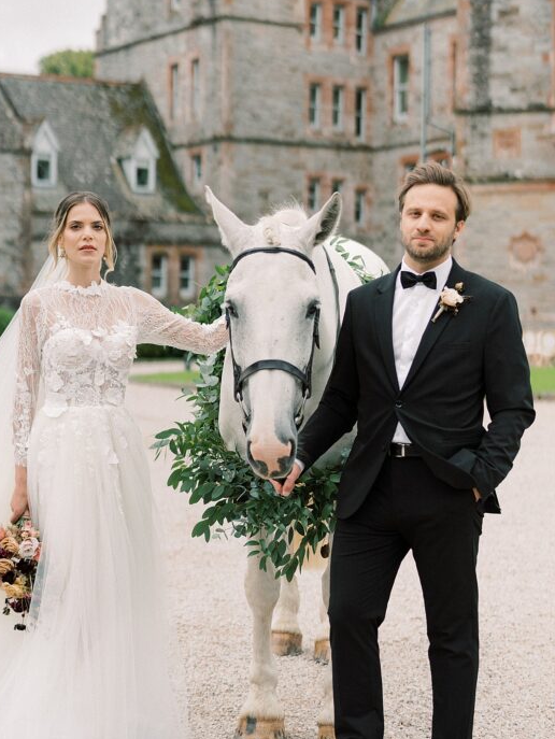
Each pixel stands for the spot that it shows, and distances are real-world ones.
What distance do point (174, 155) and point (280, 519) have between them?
4082cm

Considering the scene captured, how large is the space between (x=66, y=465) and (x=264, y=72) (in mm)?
39283

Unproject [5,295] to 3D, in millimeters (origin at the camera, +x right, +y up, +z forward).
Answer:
(-8038, 2198, 40015)

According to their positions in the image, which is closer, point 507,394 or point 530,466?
point 507,394

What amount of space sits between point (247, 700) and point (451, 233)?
2.25m

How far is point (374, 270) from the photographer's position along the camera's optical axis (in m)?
7.27

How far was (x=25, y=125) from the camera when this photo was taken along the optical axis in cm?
4002

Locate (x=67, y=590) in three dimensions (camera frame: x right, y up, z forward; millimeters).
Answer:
(-855, -897, 5496)

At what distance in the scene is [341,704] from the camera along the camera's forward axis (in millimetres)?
5167

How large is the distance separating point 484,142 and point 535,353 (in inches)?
221

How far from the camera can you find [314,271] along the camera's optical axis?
5372 millimetres

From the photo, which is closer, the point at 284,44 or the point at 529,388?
the point at 529,388

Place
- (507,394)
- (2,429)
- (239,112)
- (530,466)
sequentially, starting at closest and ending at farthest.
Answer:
(507,394) → (2,429) → (530,466) → (239,112)

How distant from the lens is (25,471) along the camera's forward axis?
18.4 feet

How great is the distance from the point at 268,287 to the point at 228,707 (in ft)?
7.83

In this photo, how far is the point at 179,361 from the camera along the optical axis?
121 ft

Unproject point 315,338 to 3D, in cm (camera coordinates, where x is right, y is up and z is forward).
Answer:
(15, 12, 528)

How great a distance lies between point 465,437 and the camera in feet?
16.3

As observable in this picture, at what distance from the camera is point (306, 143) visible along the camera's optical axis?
44792mm

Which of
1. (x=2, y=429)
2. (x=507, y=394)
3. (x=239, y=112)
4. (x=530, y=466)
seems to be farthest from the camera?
(x=239, y=112)

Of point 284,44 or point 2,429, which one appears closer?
point 2,429

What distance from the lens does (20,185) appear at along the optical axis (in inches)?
1576

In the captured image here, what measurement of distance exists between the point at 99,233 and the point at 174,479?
1.14 metres
